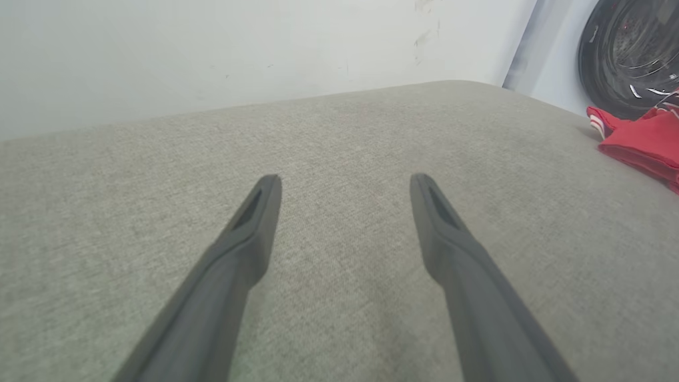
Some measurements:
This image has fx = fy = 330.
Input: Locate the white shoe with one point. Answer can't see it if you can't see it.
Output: can't see it
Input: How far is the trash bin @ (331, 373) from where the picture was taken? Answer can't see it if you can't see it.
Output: can't see it
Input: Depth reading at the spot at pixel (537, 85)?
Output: approx. 909 millimeters
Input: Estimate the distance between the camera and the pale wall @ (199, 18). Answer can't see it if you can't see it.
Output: approx. 403 millimeters
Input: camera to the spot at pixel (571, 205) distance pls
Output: approx. 219 millimeters
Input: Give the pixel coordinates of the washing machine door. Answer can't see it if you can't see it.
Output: (667, 24)
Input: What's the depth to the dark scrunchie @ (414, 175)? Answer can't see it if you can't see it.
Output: can't see it
